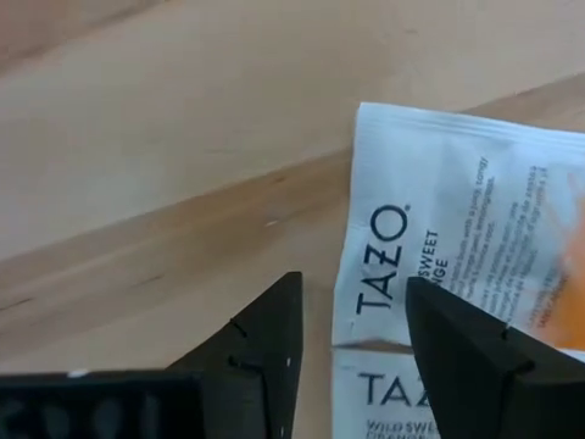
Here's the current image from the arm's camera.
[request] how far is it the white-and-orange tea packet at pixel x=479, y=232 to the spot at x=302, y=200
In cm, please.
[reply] 5.0 cm
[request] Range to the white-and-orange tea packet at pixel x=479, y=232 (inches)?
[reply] 4.1 in
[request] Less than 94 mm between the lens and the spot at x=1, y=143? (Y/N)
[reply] N
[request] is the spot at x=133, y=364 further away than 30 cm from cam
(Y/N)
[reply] N
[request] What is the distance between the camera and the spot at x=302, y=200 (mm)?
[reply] 113 mm
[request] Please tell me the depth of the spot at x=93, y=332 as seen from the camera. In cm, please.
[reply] 13.4 cm
